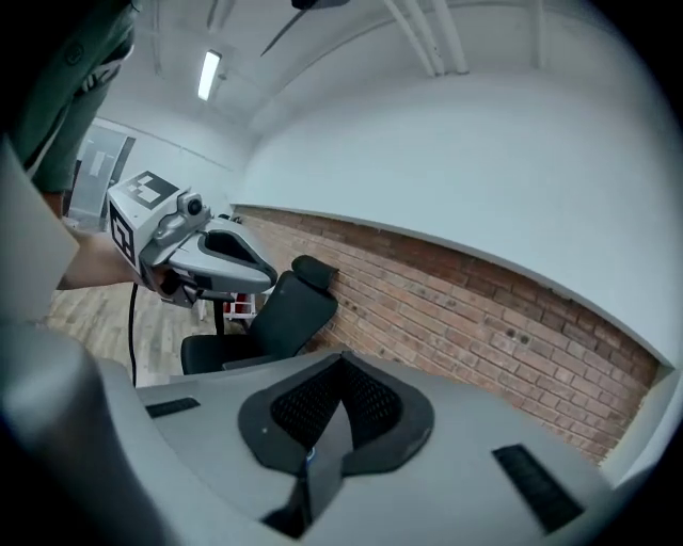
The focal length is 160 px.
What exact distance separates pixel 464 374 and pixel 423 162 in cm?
98.4

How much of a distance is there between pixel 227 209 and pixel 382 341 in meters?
3.898

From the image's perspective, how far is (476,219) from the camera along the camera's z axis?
49.3 cm

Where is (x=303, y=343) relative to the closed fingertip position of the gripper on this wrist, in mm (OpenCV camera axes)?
(-197, 319, 691)

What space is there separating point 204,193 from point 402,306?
403.6 cm

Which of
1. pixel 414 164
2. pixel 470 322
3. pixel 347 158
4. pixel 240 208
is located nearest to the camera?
pixel 470 322

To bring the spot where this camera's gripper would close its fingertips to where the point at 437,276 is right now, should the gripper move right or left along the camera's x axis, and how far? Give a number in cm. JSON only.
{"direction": "right", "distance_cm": 43.7}

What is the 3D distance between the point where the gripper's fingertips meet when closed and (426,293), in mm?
705

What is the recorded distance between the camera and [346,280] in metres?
0.965

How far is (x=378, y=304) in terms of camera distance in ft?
2.689

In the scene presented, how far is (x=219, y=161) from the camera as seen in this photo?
2486 mm

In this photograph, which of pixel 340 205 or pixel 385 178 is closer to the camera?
pixel 385 178

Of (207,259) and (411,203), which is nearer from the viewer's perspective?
(207,259)

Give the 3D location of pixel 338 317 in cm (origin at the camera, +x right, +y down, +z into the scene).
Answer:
(-2.2, 26.4, 94.6)

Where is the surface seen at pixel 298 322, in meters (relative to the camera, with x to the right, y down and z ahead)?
(-0.249, 0.279, 0.871)

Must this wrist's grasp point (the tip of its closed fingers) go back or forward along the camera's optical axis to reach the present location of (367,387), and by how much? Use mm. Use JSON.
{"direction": "back", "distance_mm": 25}

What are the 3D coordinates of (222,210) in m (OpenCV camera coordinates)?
(-2.595, -1.355, 2.903)

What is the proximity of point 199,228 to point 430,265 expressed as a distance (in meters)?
0.799

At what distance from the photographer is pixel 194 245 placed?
12.5cm

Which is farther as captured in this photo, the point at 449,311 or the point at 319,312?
the point at 319,312

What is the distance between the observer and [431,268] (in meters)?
0.696

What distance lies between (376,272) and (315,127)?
1671 mm

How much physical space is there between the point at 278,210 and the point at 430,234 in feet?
5.262

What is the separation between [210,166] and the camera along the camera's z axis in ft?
7.920

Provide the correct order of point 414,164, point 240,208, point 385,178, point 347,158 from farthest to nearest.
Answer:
1. point 240,208
2. point 347,158
3. point 385,178
4. point 414,164

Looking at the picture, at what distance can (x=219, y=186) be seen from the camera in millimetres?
2686

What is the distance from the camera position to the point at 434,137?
0.618 metres
